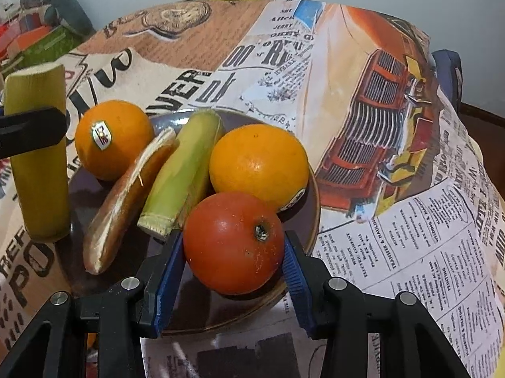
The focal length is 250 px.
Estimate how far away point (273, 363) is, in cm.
10.5
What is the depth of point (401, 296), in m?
0.061
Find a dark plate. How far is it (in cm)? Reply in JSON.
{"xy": [201, 309], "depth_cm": 11.5}
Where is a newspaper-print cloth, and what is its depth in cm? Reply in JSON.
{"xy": [415, 216], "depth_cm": 14.1}
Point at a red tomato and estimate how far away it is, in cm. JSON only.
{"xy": [234, 236], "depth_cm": 9.7}
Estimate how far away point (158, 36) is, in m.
0.351
